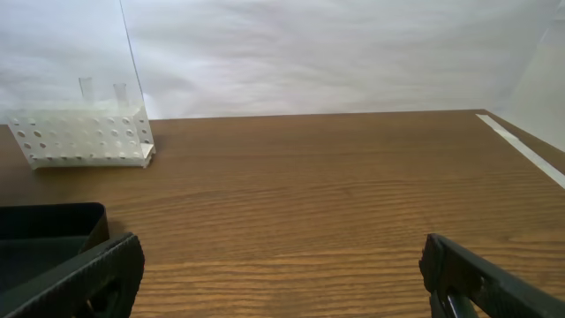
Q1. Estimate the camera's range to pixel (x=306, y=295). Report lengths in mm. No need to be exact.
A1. 271 millimeters.

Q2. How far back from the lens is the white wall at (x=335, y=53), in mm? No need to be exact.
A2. 566 millimeters.

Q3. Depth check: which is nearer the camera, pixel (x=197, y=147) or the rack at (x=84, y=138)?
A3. The rack at (x=84, y=138).

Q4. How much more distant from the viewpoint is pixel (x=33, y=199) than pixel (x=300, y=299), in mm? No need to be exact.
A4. 114 millimeters.

